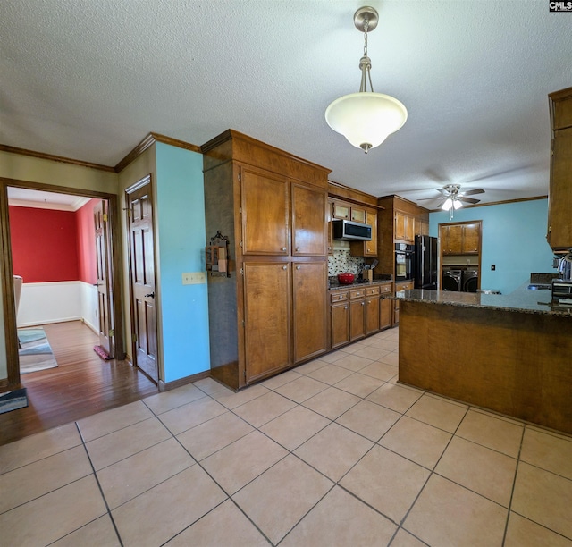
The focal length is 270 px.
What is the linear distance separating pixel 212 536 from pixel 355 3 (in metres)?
2.51

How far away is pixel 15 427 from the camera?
2.09 metres

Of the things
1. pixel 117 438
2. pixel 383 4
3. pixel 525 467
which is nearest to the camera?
pixel 383 4

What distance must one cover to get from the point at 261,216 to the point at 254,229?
16cm

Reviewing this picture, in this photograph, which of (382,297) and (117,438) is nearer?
(117,438)

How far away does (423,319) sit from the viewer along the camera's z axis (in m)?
2.59

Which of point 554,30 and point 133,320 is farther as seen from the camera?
point 133,320

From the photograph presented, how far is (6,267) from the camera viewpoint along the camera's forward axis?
273 centimetres

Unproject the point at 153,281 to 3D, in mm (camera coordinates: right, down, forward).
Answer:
(-1313, 75, 2693)

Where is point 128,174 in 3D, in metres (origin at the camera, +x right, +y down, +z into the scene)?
(-1.77, -1.11, 3.06)

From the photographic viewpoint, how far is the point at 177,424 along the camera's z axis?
211 centimetres

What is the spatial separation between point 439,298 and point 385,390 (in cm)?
100

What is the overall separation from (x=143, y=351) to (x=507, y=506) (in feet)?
10.6

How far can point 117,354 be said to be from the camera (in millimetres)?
3496

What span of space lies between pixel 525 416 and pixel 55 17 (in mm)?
3779

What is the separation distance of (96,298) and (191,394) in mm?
3154

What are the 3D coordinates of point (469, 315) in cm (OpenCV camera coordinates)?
(157, 36, 232)

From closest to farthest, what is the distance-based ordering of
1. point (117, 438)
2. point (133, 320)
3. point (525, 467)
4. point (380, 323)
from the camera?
point (525, 467) < point (117, 438) < point (133, 320) < point (380, 323)

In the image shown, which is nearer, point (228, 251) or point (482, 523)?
point (482, 523)

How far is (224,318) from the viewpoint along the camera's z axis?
2688 millimetres

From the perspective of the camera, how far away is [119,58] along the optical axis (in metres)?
1.51

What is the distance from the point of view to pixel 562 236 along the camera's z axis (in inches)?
72.5

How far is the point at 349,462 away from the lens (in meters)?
1.69
